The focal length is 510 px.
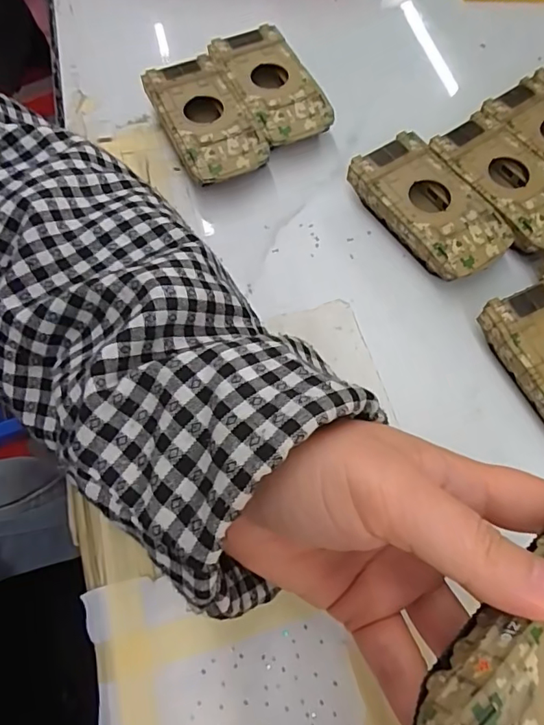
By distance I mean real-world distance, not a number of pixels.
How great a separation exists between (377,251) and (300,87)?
0.389 feet

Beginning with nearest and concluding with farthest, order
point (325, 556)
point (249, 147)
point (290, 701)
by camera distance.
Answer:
point (325, 556), point (290, 701), point (249, 147)

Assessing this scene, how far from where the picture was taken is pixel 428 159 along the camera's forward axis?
29.2 centimetres

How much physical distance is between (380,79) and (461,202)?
0.138m

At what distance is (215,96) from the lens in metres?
0.318

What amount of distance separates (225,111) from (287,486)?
253mm

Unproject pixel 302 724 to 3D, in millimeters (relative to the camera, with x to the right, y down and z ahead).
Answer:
(13, 146, 206)

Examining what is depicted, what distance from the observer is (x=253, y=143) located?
0.994 ft

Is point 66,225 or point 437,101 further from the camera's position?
point 437,101

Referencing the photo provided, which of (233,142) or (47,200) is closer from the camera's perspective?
(47,200)

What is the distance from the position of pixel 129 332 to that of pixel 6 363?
0.068 m

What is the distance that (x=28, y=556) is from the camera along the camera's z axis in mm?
341

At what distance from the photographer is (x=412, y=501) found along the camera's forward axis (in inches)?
5.30

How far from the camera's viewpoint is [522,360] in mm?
241

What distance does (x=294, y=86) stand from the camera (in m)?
0.318

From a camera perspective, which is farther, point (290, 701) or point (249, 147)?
point (249, 147)

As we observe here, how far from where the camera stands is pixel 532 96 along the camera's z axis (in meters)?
0.312

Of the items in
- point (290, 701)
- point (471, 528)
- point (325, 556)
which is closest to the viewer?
point (471, 528)

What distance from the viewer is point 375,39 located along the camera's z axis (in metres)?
0.363

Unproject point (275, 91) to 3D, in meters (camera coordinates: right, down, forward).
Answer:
(0.003, -0.172, 0.317)

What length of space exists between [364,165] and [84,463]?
22.4cm

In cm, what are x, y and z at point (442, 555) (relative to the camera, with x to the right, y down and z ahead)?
(4.6, 5.1, 13.3)

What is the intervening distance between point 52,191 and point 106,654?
0.196 m
